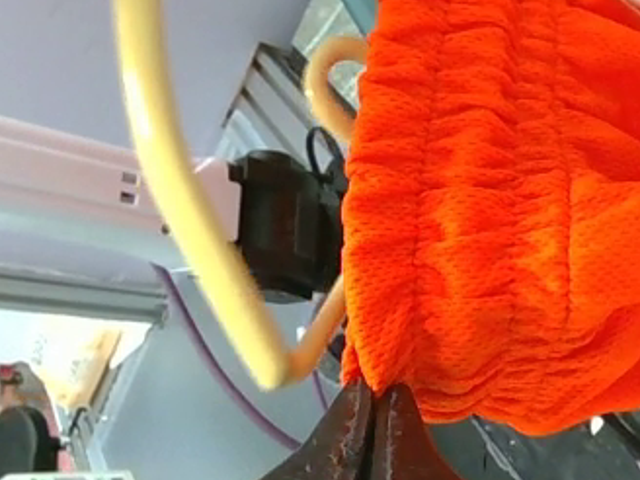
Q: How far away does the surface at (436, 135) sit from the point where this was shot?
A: about 153mm
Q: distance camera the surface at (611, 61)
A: about 174mm
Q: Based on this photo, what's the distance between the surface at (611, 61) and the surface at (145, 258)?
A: about 328mm
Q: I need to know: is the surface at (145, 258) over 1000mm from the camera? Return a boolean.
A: false
